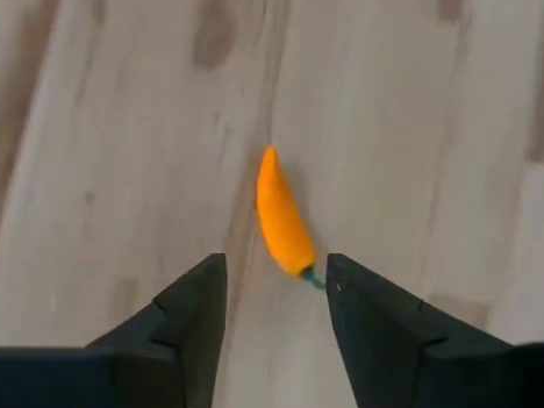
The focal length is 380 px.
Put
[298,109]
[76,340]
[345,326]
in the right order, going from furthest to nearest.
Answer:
1. [298,109]
2. [76,340]
3. [345,326]

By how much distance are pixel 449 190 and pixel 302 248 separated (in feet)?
0.28

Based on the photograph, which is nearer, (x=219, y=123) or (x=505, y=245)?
(x=219, y=123)

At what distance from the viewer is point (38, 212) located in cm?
14.4

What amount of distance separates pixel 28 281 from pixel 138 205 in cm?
5.2

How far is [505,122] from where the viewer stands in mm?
198

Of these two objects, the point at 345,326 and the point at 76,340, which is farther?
the point at 76,340

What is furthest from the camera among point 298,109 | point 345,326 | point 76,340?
point 298,109

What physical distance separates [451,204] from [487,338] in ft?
0.44

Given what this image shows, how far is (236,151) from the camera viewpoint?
16.5 cm

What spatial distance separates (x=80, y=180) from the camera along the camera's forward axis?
0.490ft

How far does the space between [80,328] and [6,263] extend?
0.04 metres

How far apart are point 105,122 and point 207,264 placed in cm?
9.5

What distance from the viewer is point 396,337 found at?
6.8 centimetres

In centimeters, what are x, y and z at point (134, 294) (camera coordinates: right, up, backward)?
(-5.6, -3.7, -15.0)

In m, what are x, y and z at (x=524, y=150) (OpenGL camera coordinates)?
(0.128, 0.027, -0.199)

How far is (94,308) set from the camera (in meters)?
0.15

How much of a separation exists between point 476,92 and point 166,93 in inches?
6.01

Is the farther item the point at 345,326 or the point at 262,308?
the point at 262,308

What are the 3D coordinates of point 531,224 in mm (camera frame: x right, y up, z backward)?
(129, -11, -196)

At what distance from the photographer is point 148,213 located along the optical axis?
15.4 cm

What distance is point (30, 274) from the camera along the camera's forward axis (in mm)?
141

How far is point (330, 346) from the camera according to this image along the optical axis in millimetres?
166
